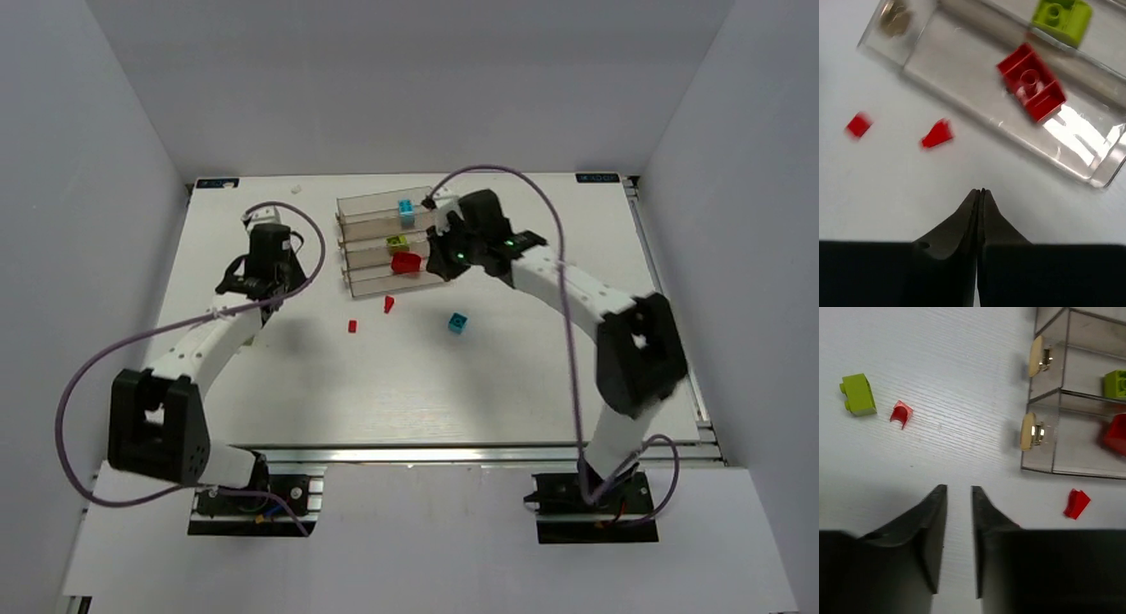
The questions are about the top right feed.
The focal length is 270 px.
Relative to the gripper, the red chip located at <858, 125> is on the left.
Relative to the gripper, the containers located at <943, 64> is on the left.
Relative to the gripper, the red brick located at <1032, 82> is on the right.
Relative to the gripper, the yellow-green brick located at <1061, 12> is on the right.
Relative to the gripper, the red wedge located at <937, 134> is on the left.
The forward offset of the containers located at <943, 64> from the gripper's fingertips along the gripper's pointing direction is 0.174 m.
